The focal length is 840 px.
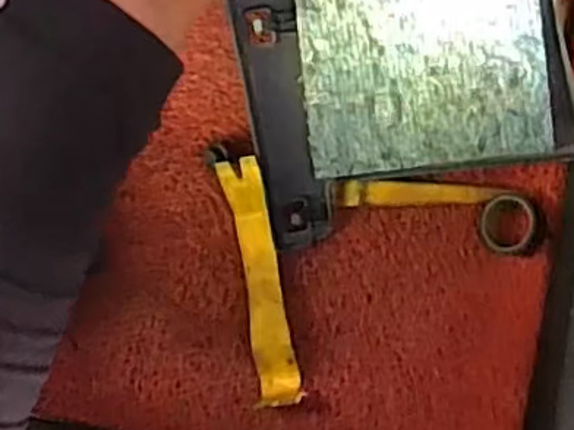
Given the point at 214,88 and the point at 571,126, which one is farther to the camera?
the point at 214,88

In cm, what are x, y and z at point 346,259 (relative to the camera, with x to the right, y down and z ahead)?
(4.3, 3.2, 61.0)

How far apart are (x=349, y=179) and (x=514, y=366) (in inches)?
6.88

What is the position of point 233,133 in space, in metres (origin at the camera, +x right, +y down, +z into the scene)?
(-0.039, -0.060, 0.619)

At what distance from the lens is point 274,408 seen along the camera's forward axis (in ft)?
1.940

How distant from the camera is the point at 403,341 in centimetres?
60.4

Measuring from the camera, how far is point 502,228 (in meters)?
0.603

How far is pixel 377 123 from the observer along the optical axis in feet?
1.939

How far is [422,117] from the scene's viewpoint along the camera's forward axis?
0.582 m

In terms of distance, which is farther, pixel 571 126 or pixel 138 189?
pixel 138 189

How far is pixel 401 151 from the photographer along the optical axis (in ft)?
1.929

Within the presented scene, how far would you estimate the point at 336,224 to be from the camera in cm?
61.0

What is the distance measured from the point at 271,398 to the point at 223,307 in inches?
2.88

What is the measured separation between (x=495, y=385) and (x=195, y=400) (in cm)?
21.0

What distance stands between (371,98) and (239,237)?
0.445ft

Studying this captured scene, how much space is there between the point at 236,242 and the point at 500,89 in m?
0.214

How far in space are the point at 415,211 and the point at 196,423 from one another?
0.215 m

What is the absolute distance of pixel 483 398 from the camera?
0.590m

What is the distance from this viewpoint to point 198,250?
0.612 metres

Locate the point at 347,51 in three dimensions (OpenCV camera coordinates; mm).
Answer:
(43, -115, 590)
